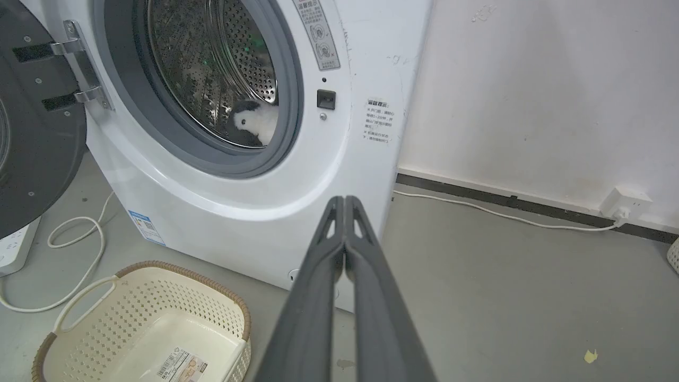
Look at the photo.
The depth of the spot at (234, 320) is 48.5cm.
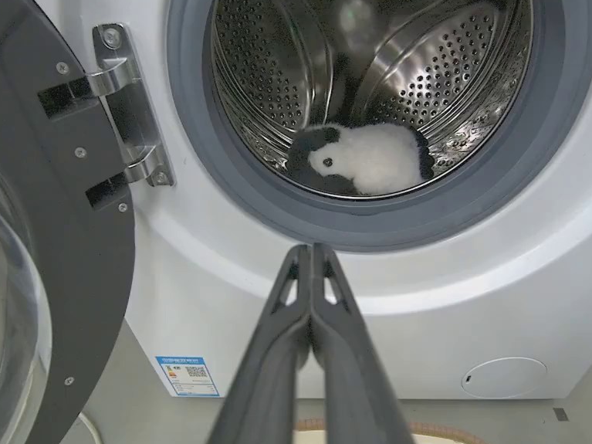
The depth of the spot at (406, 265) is 41.2cm.
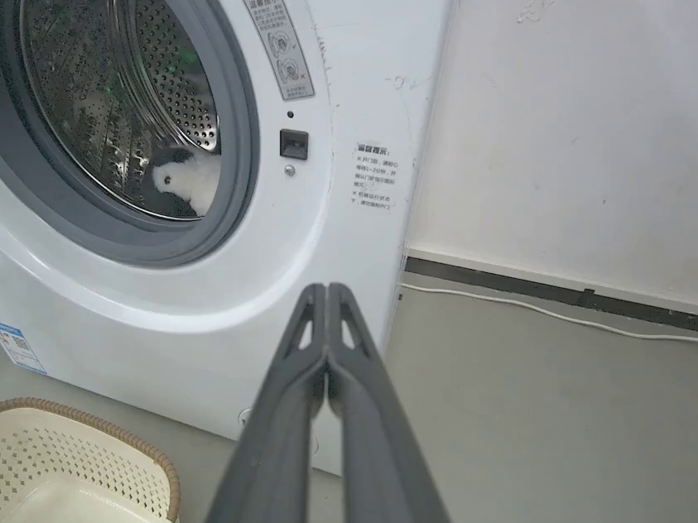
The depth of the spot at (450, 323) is 85.5cm.
